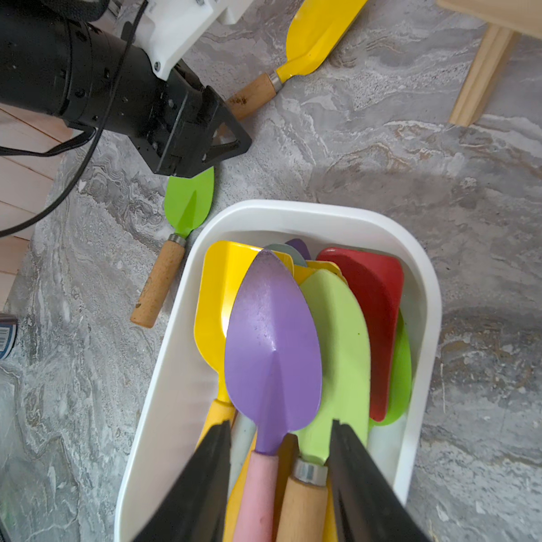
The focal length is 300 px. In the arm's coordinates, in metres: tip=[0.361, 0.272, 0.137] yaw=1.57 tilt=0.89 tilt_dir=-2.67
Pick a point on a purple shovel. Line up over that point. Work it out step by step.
Purple shovel: pixel (271, 339)
Going straight down, the gripper lands at: (355, 411)
Offset right in the picture ≈ -0.032 m
Offset up in the picture ≈ 0.033 m
Picture right, in the arm's axes = (cos(yaw), sin(yaw)) = (cos(1.57), sin(1.57)) = (0.001, 1.000)
Picture up, in the arm's axes = (-sin(yaw), cos(yaw)) = (-1.000, 0.001)
Move = offset right · picture right + offset up · picture up = -0.032 · (0.001, 1.000) + 0.033 · (-1.000, 0.001) = (-0.033, -0.032) m
New position = tip + move = (0.361, 0.272) + (-0.033, -0.032) = (0.328, 0.240) m
Distance to move = √((-0.033)² + (-0.032)²) = 0.046 m
Lined up already (within 0.02 m)? 0.046 ≥ 0.02, so no
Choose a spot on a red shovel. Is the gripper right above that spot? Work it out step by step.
Red shovel: pixel (373, 272)
Going straight down, the gripper lands at: (355, 411)
Offset right in the picture ≈ 0.013 m
Offset up in the picture ≈ 0.073 m
Picture right, in the arm's axes = (cos(yaw), sin(yaw)) = (cos(1.57), sin(1.57)) = (0.001, 1.000)
Picture up, in the arm's axes = (-sin(yaw), cos(yaw)) = (-1.000, 0.001)
Move = offset right · picture right + offset up · picture up = 0.013 · (0.001, 1.000) + 0.073 · (-1.000, 0.001) = (-0.073, 0.013) m
New position = tip + move = (0.361, 0.272) + (-0.073, 0.013) = (0.288, 0.285) m
Distance to move = √((-0.073)² + 0.013²) = 0.074 m
Lined up (within 0.02 m)? 0.074 ≥ 0.02, so no
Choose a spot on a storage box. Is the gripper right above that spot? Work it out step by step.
Storage box: pixel (259, 222)
Going straight down, the gripper lands at: (355, 411)
Offset right in the picture ≈ -0.060 m
Offset up in the picture ≈ 0.112 m
Picture right, in the arm's axes = (cos(yaw), sin(yaw)) = (cos(1.57), sin(1.57)) = (0.001, 1.000)
Picture up, in the arm's axes = (-sin(yaw), cos(yaw)) = (-1.000, 0.001)
Move = offset right · picture right + offset up · picture up = -0.060 · (0.001, 1.000) + 0.112 · (-1.000, 0.001) = (-0.112, -0.060) m
New position = tip + move = (0.361, 0.272) + (-0.112, -0.060) = (0.249, 0.212) m
Distance to move = √((-0.112)² + (-0.060)²) = 0.127 m
Lined up (within 0.02 m)? 0.127 ≥ 0.02, so no
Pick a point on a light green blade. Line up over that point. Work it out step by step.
Light green blade: pixel (189, 193)
Going straight down, the gripper lands at: (355, 411)
Offset right in the picture ≈ -0.173 m
Offset up in the picture ≈ 0.184 m
Picture right, in the arm's axes = (cos(yaw), sin(yaw)) = (cos(1.57), sin(1.57)) = (0.001, 1.000)
Picture up, in the arm's axes = (-sin(yaw), cos(yaw)) = (-1.000, 0.001)
Move = offset right · picture right + offset up · picture up = -0.173 · (0.001, 1.000) + 0.184 · (-1.000, 0.001) = (-0.184, -0.173) m
New position = tip + move = (0.361, 0.272) + (-0.184, -0.173) = (0.177, 0.099) m
Distance to move = √((-0.184)² + (-0.173)²) = 0.253 m
Lined up already (within 0.02 m)? 0.253 ≥ 0.02, so no
